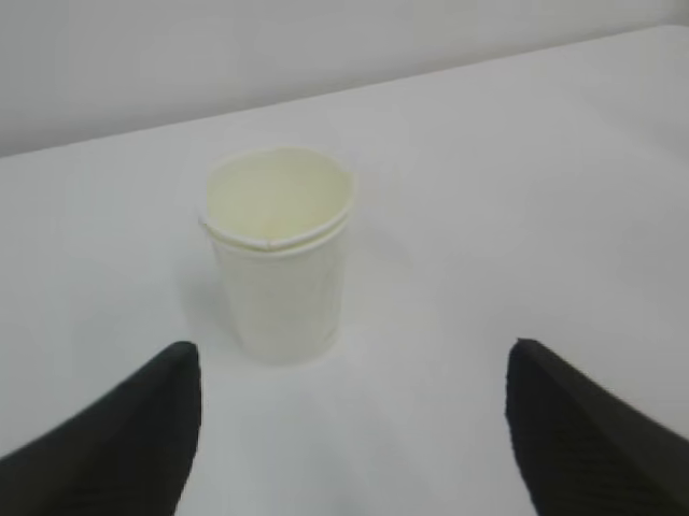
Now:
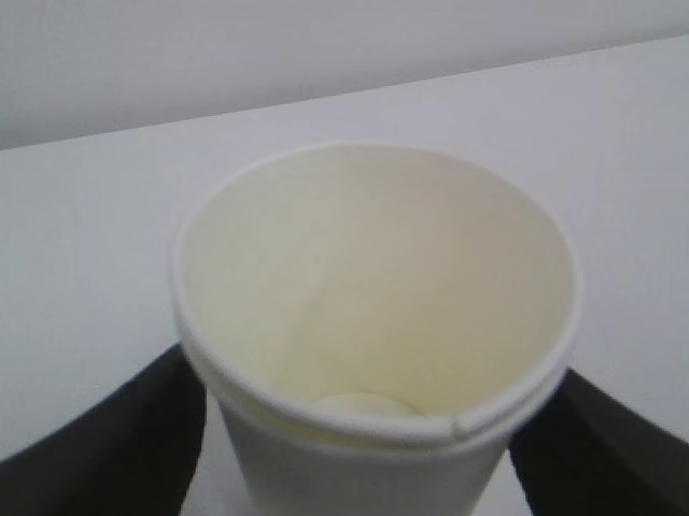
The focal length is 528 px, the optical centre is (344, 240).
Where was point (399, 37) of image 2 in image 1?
[344, 56]
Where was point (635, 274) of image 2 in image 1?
[461, 217]
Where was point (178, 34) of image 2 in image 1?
[181, 64]
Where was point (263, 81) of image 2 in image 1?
[243, 92]
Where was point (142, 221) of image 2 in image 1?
[164, 192]
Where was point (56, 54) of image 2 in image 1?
[99, 81]
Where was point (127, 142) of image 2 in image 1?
[149, 140]
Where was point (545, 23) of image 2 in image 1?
[459, 40]
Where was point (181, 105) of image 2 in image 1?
[185, 112]
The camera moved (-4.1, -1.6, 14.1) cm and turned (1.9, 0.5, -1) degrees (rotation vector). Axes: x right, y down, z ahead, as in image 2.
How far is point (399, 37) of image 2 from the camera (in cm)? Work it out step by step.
Same point in image 1: (344, 56)
Lens distortion: small
Corrected for the turn = (344, 56) rotated by (-1.9, -0.5, 1) degrees = (342, 75)
Disparity in x = 342 − 399 = -57 px
Pixels from centre = 342 − 344 = -2 px
Depth = (focal length × move right − pixels from centre × move ahead) ÷ disparity = (528 × (-4.1) − (-2) × 14.1) ÷ (-57) = (-2164.8 − (-28.2)) ÷ (-57) = -2136.6 ÷ (-57) = 37.5 cm
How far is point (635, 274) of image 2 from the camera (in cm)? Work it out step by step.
Same point in image 1: (461, 217)
Lens distortion: small
Corrected for the turn = (461, 217) rotated by (-1.9, -0.5, 1) degrees = (456, 237)
Disparity in x = 456 − 635 = -179 px
Pixels from centre = 456 − 344 = 112 px
Depth = (focal length × move right − pixels from centre × move ahead) ÷ disparity = (528 × (-4.1) − 112 × 14.1) ÷ (-179) = (-2164.8 − 1579.2) ÷ (-179) = -3744 ÷ (-179) = 20.9 cm
